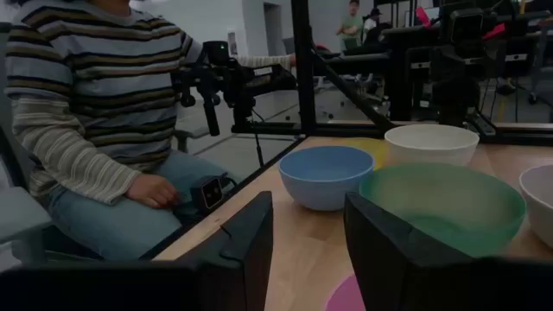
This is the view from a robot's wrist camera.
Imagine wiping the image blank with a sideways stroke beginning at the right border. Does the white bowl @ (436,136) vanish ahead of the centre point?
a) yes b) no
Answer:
a) yes
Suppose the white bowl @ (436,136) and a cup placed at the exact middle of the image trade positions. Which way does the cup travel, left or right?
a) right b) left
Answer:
a) right
